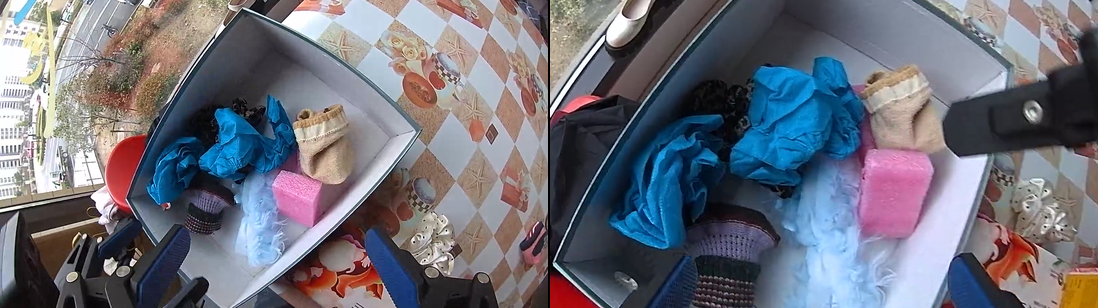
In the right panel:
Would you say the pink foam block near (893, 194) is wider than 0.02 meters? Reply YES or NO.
YES

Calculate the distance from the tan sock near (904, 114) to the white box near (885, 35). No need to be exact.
0.09 meters

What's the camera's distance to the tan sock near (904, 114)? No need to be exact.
0.23 meters

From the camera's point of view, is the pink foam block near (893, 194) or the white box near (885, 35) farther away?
The white box

